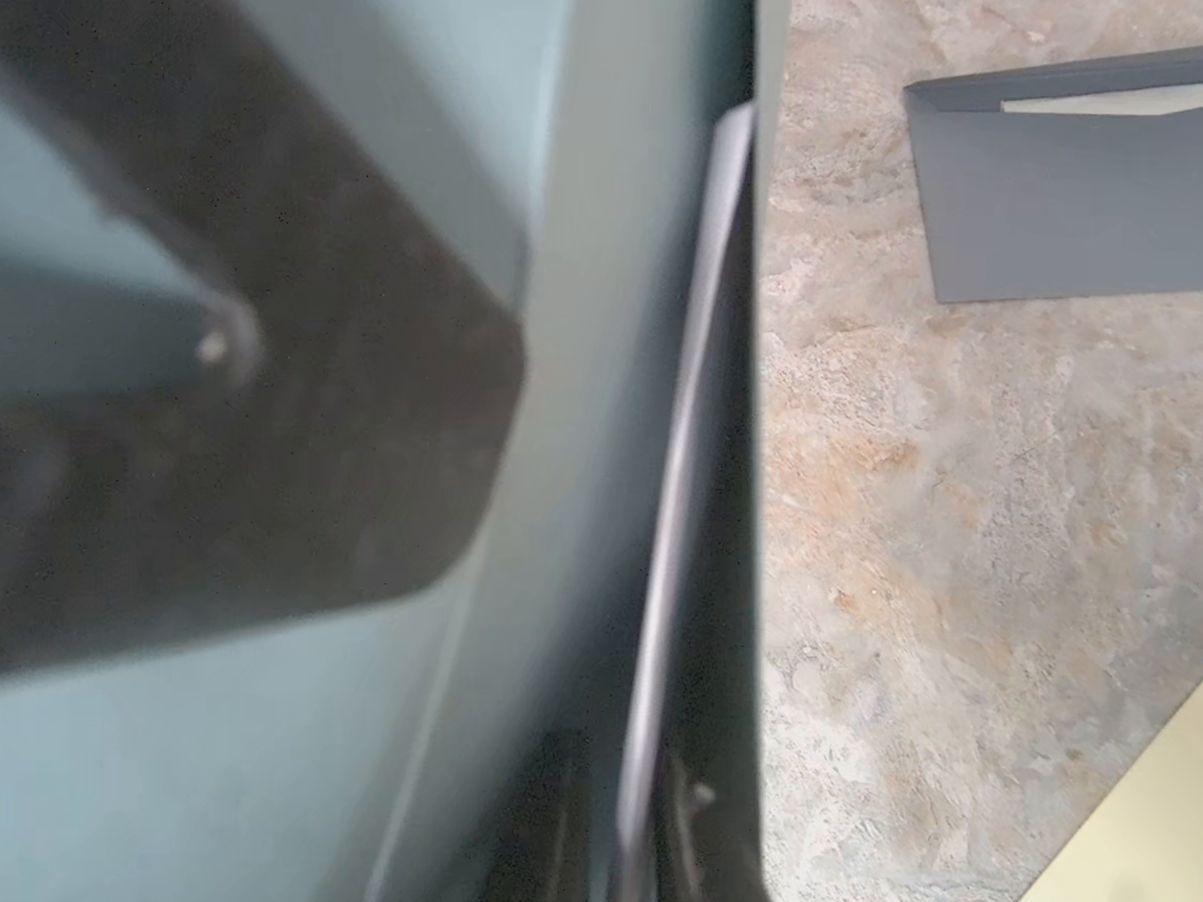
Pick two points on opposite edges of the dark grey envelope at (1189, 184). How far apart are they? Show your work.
Physical size ~ 11.3 cm
Opposite edges: (1182, 50), (1196, 289)
Size in the image = sqrt((1196 - 1182)**2 + (289 - 50)**2) = 239 px
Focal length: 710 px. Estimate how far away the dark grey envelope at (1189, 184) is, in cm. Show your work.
Distance from the camera = focal length * physical size / size in the image = 710 * 11.3 / 239 = 33.6 cm
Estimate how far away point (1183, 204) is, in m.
0.328
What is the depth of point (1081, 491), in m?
0.295
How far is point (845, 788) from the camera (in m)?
0.270
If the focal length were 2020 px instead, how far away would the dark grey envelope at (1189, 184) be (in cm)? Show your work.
Distance from the camera = focal length * physical size / size in the image = 2020 * 11.3 / 239 = 95.5 cm
